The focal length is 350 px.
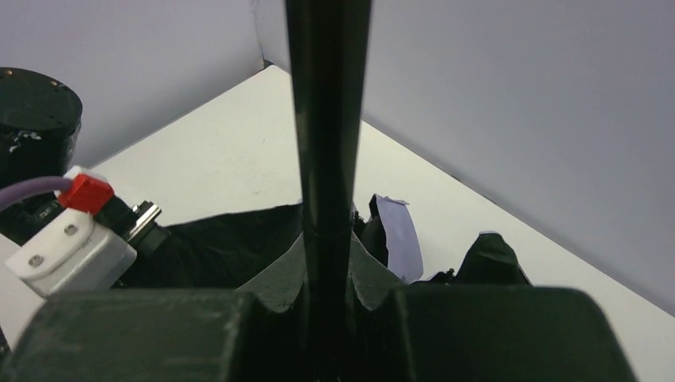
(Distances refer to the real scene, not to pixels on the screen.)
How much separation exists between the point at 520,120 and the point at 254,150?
1.587 feet

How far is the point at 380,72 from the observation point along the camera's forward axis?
65.1 cm

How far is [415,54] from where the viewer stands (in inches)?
22.41

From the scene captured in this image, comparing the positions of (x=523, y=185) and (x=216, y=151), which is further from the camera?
(x=216, y=151)

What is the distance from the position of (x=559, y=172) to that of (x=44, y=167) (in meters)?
0.603

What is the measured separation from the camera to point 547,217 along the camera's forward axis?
0.582 meters

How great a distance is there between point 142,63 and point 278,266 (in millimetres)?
751

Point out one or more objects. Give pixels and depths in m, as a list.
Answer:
- shaft (326, 119): 0.057 m

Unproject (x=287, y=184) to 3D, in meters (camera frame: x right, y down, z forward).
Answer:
(-0.090, -0.012, 0.659)

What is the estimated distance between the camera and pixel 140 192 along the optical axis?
0.647 m

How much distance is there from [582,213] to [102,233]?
0.616m

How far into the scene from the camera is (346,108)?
0.056 m

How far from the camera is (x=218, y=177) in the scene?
66.8cm

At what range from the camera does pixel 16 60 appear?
0.540 m

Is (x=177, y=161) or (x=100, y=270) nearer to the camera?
(x=100, y=270)

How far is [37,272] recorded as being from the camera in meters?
0.173

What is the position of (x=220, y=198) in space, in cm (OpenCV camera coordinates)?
(-21.1, 1.5, 64.0)

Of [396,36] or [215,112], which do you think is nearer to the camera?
[396,36]
